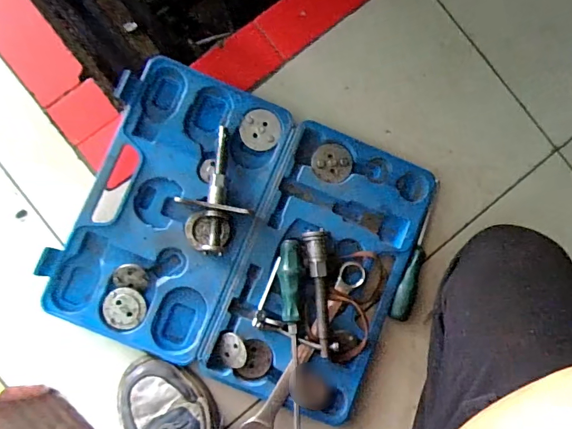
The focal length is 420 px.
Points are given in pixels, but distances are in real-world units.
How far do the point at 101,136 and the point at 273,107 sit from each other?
0.229m

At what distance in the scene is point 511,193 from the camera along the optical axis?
1.927ft

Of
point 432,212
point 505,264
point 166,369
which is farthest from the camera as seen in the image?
point 432,212

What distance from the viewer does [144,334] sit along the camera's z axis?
0.500 metres

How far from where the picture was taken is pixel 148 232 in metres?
0.510

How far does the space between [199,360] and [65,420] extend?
0.176 m

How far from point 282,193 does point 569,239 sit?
1.331ft

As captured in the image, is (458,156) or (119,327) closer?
(119,327)

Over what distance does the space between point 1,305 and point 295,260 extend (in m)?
0.510

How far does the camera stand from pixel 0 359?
0.548 metres

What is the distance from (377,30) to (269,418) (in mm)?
523

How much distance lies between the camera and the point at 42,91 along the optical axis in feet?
1.727

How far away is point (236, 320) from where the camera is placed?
50.9cm

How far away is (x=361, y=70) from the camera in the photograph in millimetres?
569

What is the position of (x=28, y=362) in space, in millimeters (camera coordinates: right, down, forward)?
(-383, 220, 611)

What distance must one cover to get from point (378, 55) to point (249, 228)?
11.76 inches

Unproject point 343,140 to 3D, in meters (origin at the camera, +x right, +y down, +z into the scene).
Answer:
(0.075, -0.096, 0.544)

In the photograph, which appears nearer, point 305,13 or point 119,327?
point 119,327

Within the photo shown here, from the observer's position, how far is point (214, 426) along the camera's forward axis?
463mm

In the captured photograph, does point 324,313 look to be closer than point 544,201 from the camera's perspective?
Yes

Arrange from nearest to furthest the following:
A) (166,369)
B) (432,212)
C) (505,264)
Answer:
(505,264)
(166,369)
(432,212)

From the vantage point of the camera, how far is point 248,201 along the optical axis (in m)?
0.521

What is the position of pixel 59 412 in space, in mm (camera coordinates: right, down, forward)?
(-274, 239, 495)
